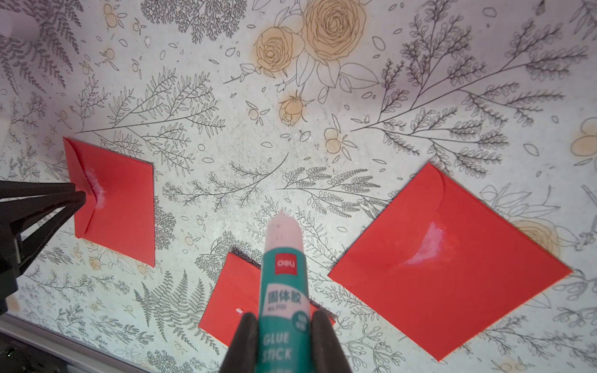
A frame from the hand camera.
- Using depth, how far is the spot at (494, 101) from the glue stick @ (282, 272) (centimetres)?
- 15.6 cm.
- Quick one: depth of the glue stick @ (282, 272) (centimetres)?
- 9.7 cm.
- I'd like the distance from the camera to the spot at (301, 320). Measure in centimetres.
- 8.5 cm.
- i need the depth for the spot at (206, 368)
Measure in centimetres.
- 29.6 cm.
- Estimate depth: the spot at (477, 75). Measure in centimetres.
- 15.5 cm.
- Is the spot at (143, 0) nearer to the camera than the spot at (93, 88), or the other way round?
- The spot at (143, 0).
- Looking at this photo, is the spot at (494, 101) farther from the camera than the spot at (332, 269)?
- No.
